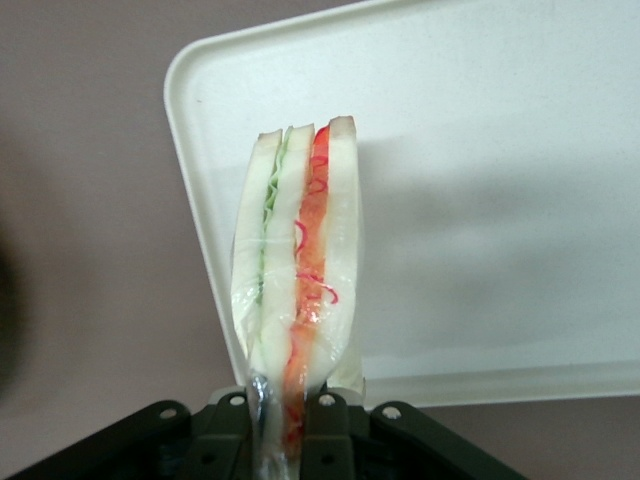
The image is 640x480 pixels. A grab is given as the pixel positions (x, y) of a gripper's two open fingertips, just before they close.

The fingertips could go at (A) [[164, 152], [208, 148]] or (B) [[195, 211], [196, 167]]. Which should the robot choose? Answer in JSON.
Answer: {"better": "A", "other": "too_narrow"}

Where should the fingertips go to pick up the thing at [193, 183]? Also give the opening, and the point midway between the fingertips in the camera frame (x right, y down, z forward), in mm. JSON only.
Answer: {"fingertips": [[179, 203], [218, 199]], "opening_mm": 29, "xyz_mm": [-86, -30, 270]}

